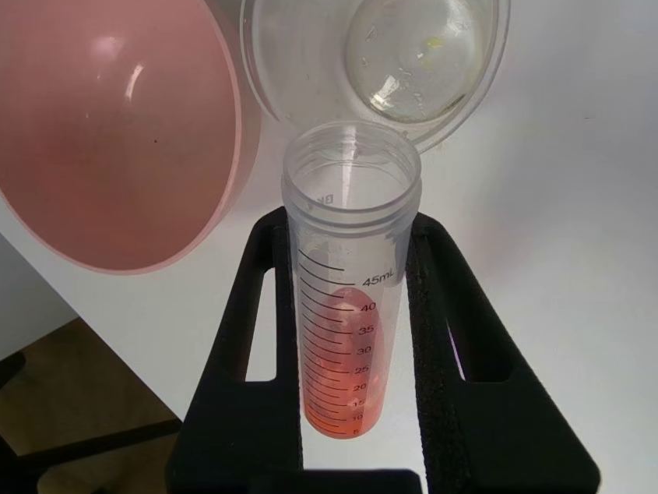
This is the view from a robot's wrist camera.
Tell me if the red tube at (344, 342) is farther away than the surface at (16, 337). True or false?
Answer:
False.
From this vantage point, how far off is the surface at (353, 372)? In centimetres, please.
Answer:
From the lens, the surface at (353, 372) is about 14.0 cm away.
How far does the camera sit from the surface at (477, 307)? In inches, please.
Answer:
From where the picture was taken, the surface at (477, 307) is about 3.7 in away.
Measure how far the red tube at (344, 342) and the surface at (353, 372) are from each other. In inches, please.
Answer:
The red tube at (344, 342) and the surface at (353, 372) are 0.5 in apart.
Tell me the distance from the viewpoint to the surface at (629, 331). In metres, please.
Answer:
In camera coordinates, the surface at (629, 331) has a depth of 0.254 m.
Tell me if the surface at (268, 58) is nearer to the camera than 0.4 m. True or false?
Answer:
True.
